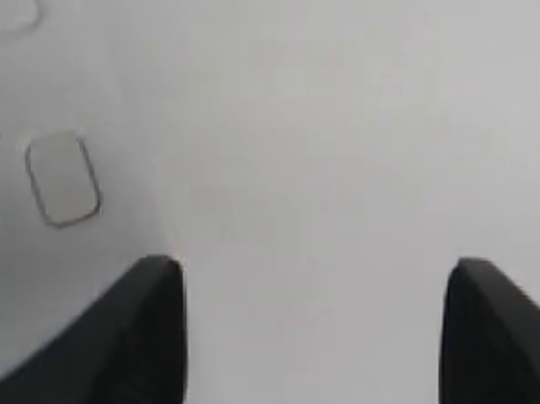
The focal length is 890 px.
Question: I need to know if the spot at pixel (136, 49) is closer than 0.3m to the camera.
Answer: Yes.

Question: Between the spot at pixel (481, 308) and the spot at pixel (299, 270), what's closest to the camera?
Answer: The spot at pixel (481, 308).

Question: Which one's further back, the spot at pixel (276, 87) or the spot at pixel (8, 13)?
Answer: The spot at pixel (276, 87).

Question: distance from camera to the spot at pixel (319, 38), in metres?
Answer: 0.233m.

